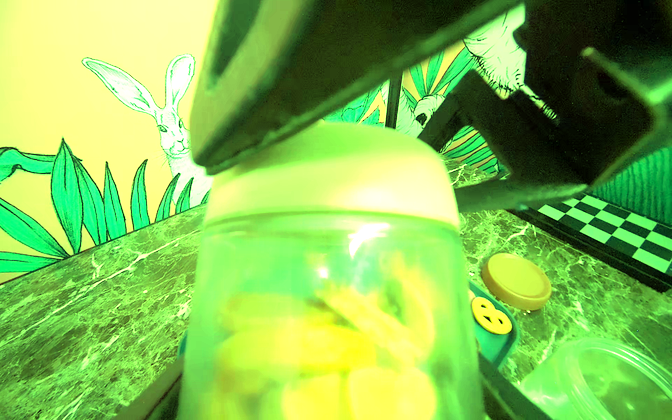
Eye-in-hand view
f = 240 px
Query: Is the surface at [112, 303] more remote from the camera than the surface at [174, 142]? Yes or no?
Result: no
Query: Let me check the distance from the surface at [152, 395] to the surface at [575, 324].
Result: approx. 0.467 m
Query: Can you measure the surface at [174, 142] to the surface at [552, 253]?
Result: approx. 0.757 m
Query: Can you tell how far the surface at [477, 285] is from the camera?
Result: approx. 0.367 m
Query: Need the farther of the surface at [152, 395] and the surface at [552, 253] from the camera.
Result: the surface at [552, 253]
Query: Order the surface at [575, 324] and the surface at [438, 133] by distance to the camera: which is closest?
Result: the surface at [438, 133]
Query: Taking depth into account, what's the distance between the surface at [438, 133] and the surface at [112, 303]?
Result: approx. 0.505 m
